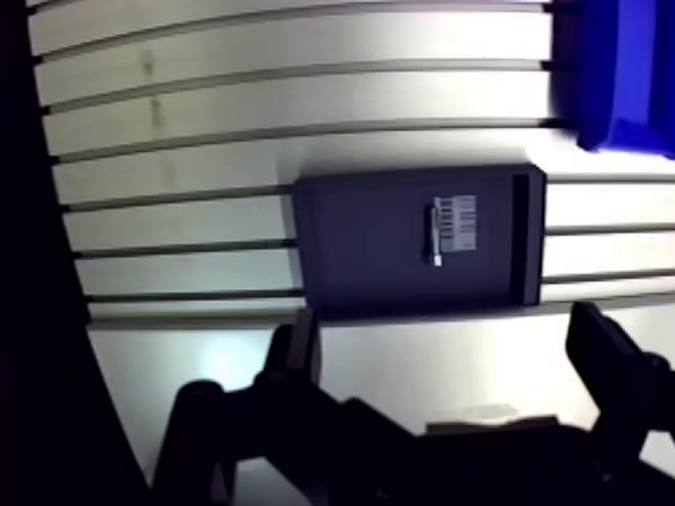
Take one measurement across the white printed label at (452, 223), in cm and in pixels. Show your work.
True size ≈ 3.2 cm
Edges: (439, 224), (475, 223)
Size in the image = √((475 - 439)² + (224 - 223)²) = 36 px
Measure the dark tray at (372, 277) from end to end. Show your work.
True size ≈ 20.8 cm
Edges: (299, 248), (542, 236)
Size in the image = √((542 - 299)² + (248 - 236)²) = 243 px
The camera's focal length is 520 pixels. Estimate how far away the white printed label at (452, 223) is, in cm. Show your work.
Depth = focal length · true size / size in the image = 520 · 3.2 / 36 = 46.2 cm
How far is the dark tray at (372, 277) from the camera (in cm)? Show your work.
Depth = focal length · true size / size in the image = 520 · 20.8 / 243 = 44.5 cm
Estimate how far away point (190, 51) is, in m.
0.393
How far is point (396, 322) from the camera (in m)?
0.476
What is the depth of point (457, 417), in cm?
52.5
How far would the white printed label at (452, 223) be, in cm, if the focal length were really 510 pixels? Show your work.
Depth = focal length · true size / size in the image = 510 · 3.2 / 36 = 45.3 cm
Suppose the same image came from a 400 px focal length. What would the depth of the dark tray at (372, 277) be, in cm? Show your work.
Depth = focal length · true size / size in the image = 400 · 20.8 / 243 = 34.2 cm
